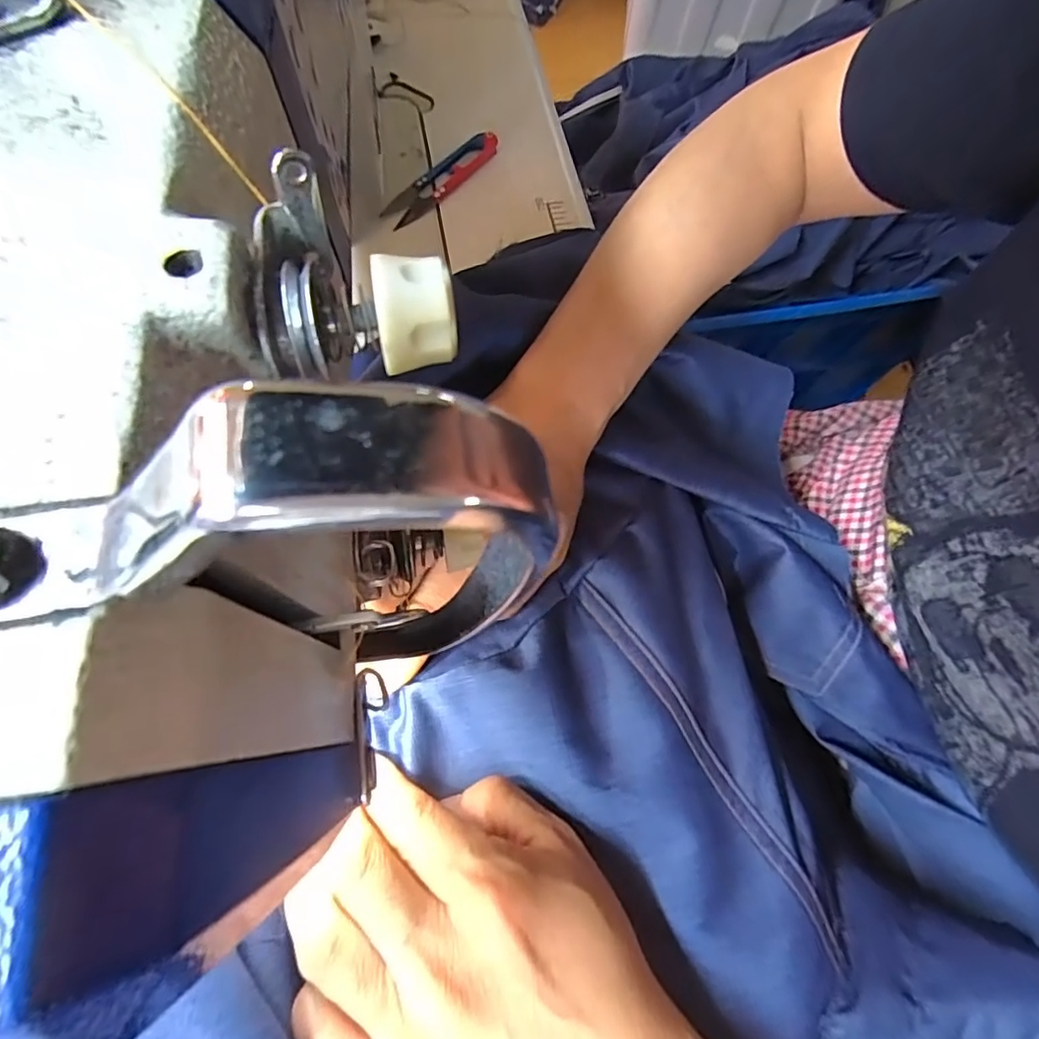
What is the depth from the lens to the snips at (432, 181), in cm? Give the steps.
Opposite edges: (387, 218), (493, 133)
Actual size across the view ≈ 9.3 cm
Apparent size = √((493 − 387)² + (218 − 133)²) = 136 px
Focal length ≈ 580 px
Distance = focal length × actual size / apparent size = 580 × 9.3 / 136 = 39.7 cm
